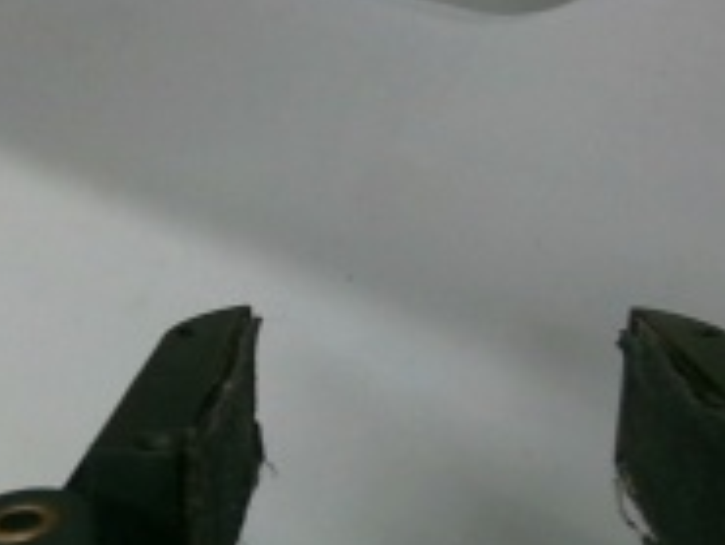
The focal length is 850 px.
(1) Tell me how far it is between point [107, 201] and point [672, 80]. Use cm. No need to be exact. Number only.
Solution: 12
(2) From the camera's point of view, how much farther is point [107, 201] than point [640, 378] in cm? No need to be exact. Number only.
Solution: 8
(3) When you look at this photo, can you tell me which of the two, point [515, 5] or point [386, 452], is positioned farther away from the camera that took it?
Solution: point [515, 5]
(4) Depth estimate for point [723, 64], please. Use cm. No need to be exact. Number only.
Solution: 17
